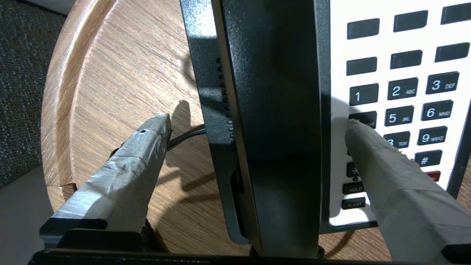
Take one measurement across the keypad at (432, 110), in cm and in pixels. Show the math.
Actual span ≈ 1.5 cm
Opposite edges: (422, 112), (451, 108)
Apparent span = √((451 - 422)² + (112 - 108)²) = 29 px
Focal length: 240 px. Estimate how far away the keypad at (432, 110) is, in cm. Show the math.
Depth = focal length · actual span / apparent span = 240 · 1.5 / 29 = 12.4 cm
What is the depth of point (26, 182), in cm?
35.8
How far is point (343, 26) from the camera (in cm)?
11.6
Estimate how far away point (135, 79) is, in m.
0.17
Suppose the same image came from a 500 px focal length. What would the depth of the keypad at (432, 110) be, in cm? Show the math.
Depth = focal length · actual span / apparent span = 500 · 1.5 / 29 = 25.9 cm
